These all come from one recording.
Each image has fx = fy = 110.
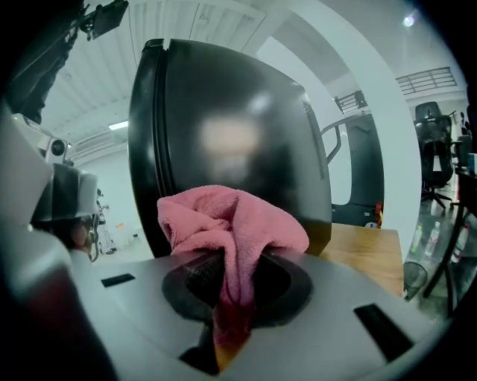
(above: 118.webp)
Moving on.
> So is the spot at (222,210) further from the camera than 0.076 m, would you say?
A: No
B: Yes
B: Yes
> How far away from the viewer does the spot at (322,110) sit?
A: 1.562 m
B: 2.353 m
A: 1.562 m
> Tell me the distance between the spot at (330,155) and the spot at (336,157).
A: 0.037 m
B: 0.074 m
B: 0.074 m
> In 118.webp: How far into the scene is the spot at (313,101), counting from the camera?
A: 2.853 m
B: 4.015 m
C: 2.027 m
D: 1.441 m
D: 1.441 m
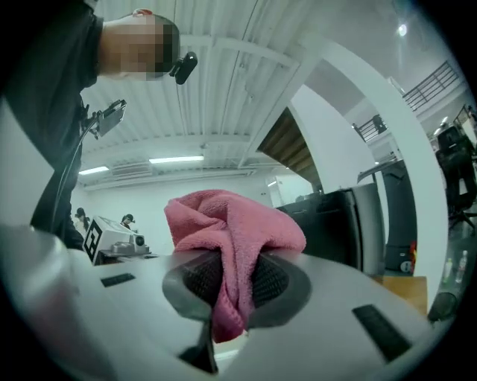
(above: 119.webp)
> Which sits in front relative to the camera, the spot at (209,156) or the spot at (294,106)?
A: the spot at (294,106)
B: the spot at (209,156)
A: the spot at (294,106)
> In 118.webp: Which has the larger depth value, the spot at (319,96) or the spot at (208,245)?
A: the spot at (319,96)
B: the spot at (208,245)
A: the spot at (319,96)
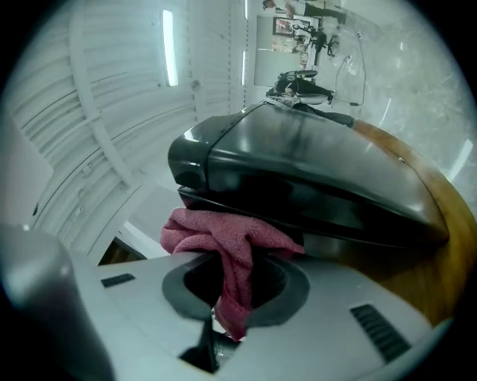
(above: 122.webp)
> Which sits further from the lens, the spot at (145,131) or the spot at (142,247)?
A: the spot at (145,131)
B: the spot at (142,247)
A: the spot at (145,131)
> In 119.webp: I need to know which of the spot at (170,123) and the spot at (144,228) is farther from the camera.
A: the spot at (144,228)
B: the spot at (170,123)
A: the spot at (144,228)
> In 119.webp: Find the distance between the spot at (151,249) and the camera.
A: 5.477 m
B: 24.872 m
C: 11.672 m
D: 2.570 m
D: 2.570 m
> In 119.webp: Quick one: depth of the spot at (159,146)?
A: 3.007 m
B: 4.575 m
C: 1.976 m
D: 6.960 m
C: 1.976 m
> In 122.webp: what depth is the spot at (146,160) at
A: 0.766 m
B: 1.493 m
B: 1.493 m
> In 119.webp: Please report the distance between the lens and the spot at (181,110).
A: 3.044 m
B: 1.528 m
B: 1.528 m
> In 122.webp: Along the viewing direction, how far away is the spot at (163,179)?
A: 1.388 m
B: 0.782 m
A: 1.388 m
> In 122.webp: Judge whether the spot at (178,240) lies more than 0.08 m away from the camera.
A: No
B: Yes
B: Yes
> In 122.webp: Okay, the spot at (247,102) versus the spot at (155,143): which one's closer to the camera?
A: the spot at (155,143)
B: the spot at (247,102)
A: the spot at (155,143)
